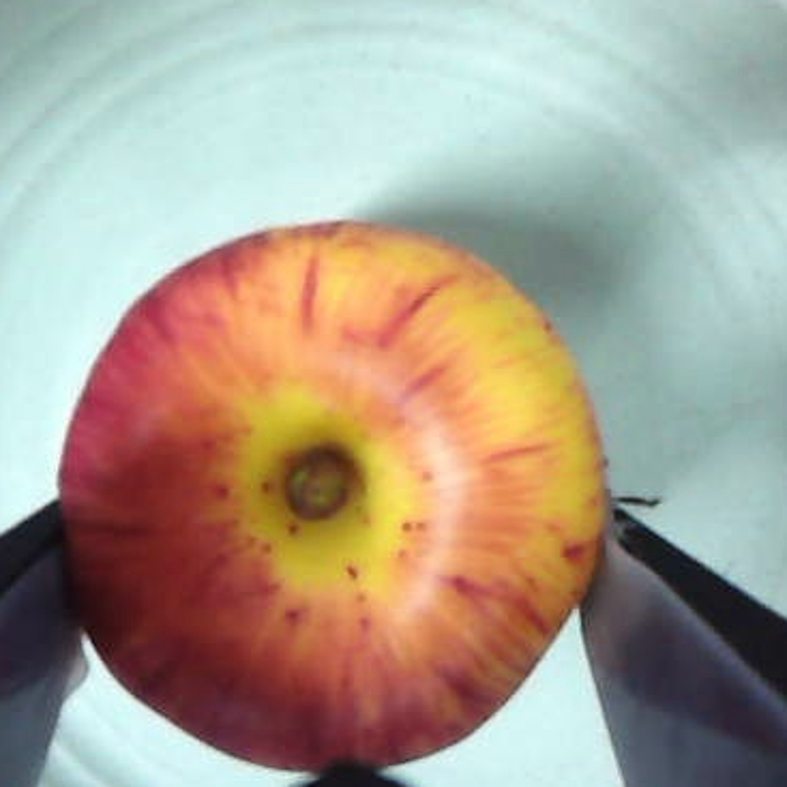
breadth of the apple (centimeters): 6.1
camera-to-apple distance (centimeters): 10.6
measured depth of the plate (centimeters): 16.6
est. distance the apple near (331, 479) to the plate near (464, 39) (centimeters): 9.2
